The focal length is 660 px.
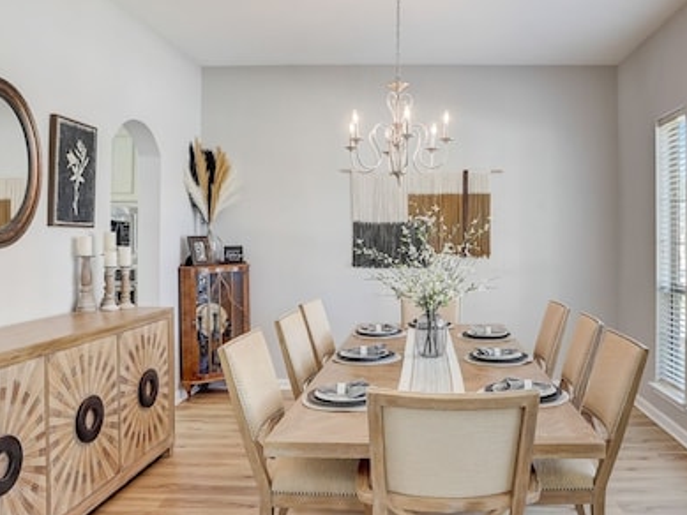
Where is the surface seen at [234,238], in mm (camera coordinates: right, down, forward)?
(-940, -167, 5897)

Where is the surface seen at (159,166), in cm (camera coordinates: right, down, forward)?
(-136, -69, 512)

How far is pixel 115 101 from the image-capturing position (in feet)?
14.5

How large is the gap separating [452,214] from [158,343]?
108 inches

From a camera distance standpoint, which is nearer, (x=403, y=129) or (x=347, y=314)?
(x=403, y=129)

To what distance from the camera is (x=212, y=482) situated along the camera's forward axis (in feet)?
12.3

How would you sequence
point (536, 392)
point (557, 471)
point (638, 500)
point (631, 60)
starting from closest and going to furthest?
point (536, 392)
point (557, 471)
point (638, 500)
point (631, 60)

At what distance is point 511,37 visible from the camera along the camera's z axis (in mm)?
4739

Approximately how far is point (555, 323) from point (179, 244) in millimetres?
3100

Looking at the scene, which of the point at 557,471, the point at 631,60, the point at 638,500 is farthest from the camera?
the point at 631,60

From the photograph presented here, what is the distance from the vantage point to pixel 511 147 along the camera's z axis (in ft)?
18.2

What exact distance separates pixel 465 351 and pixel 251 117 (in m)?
3.33

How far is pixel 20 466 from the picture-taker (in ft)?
9.03

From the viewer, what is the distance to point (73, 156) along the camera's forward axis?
3907 millimetres

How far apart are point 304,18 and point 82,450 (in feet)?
9.70

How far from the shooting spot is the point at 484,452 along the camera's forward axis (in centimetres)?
187

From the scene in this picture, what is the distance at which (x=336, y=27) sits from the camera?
4624 mm

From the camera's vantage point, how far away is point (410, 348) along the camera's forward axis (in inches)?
136

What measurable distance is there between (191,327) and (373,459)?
144 inches

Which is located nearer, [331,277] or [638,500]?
[638,500]

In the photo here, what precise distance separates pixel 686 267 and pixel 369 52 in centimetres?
290

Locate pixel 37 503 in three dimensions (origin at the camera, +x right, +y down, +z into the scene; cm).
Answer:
(-123, 100, 288)
